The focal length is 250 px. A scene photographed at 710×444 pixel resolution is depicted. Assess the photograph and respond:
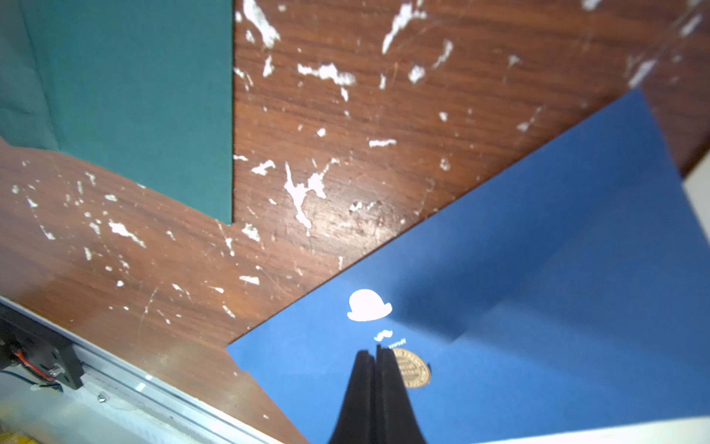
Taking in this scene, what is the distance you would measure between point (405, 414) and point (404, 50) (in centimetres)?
9.6

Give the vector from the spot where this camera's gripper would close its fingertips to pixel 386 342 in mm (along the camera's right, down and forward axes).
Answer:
(11, 2, 20)

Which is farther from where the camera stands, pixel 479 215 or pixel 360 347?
pixel 360 347

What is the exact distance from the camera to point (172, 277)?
151 millimetres

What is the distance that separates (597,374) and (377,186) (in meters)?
0.10

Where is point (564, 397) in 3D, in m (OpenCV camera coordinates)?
(0.080, 0.065, 0.099)

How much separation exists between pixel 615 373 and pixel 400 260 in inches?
3.38

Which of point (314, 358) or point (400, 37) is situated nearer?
point (400, 37)

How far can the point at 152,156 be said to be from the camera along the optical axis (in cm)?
12.1

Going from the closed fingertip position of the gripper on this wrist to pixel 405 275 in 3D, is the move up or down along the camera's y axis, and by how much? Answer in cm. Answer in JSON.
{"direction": "up", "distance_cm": 3.0}

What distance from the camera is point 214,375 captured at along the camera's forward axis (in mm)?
171

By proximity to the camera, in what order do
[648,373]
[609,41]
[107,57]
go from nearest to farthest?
[609,41] → [648,373] → [107,57]

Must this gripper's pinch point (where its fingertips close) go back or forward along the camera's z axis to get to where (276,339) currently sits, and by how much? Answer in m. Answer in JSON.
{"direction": "forward", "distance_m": 0.043}

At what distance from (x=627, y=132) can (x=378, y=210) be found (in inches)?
3.01

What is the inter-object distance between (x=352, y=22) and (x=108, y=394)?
0.35 meters

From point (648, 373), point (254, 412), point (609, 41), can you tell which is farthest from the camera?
point (254, 412)

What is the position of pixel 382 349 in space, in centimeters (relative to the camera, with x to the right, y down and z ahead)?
(0.7, 4.2, 8.7)

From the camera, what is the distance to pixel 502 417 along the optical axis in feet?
0.36

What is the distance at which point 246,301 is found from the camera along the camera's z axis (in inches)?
5.43

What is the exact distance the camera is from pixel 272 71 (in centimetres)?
9.4

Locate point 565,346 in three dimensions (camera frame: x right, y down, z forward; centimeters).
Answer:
(7.6, 4.4, 9.3)

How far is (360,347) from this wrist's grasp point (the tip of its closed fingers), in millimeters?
26

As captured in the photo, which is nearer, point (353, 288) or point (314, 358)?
point (353, 288)

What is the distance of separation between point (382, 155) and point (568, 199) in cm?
6.1

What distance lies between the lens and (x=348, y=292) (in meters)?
0.11

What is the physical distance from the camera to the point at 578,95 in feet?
0.23

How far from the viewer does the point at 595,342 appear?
8.9 cm
